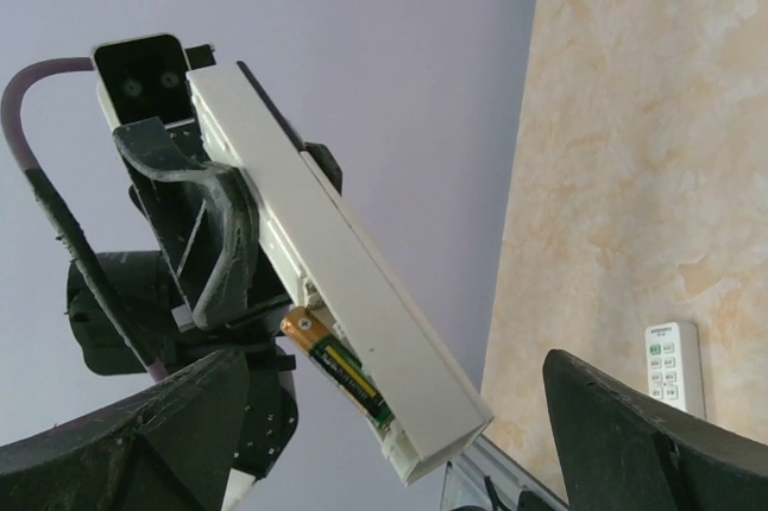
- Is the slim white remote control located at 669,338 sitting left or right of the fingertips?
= right
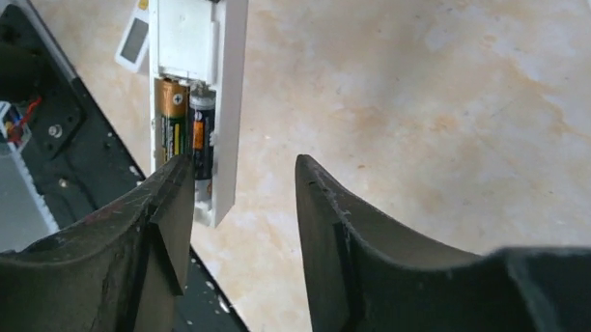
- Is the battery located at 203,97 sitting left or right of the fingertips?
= left
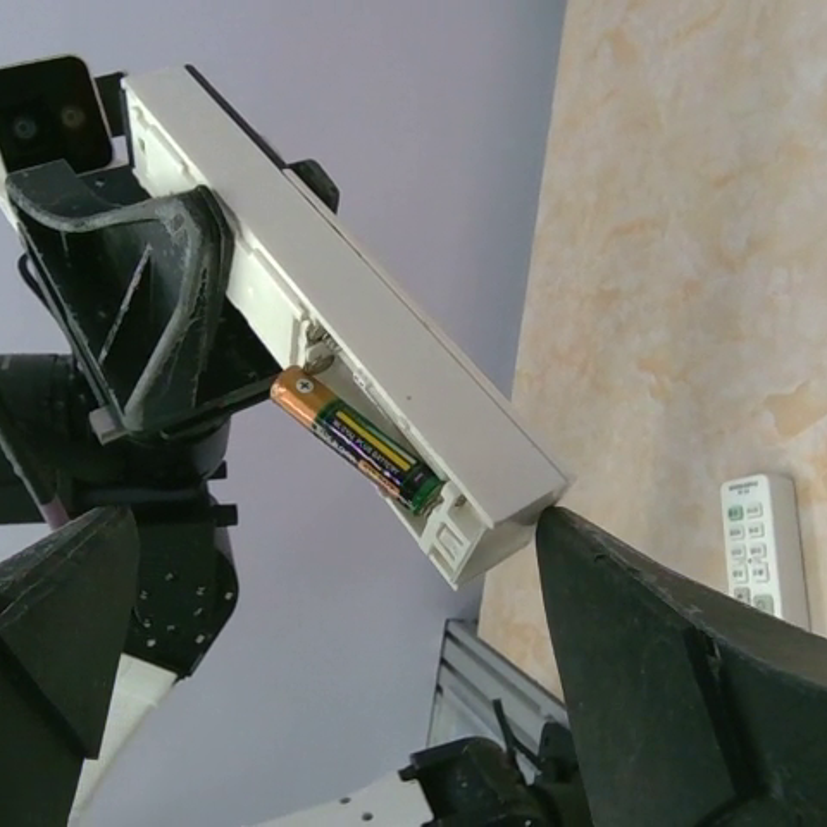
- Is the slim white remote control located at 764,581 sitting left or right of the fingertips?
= right
